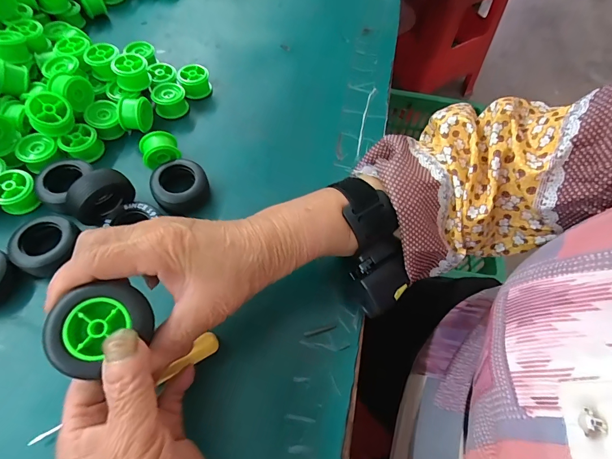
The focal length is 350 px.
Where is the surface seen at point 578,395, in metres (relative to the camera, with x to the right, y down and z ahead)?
(0.120, 0.073, 0.157)

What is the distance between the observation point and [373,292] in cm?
25.7

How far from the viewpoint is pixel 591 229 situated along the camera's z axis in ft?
0.638

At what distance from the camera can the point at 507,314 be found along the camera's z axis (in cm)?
20.8

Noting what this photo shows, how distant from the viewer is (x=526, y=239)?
277 mm

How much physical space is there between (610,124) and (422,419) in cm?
25.2

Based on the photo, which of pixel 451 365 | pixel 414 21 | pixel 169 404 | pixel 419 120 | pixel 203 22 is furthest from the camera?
pixel 414 21

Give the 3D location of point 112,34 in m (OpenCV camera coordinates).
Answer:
(-0.252, -0.254, 0.462)

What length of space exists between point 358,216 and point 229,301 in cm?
10.3

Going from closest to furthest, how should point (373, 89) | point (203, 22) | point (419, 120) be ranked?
point (373, 89) < point (203, 22) < point (419, 120)

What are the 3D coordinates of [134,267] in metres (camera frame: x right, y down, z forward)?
(-0.091, 0.020, 0.188)

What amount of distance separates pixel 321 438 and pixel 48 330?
0.176 meters

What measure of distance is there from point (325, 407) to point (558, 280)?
0.545 feet

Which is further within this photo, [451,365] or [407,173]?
[451,365]

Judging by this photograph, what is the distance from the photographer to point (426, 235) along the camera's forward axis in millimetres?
254

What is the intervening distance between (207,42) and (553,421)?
49.3cm

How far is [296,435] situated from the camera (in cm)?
23.9

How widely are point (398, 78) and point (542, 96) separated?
0.804m

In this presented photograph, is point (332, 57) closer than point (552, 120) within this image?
No

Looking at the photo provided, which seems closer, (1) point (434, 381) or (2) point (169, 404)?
(2) point (169, 404)

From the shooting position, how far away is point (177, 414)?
0.729ft

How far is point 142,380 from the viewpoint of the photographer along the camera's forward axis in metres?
0.166

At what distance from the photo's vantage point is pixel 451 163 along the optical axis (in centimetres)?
26.3
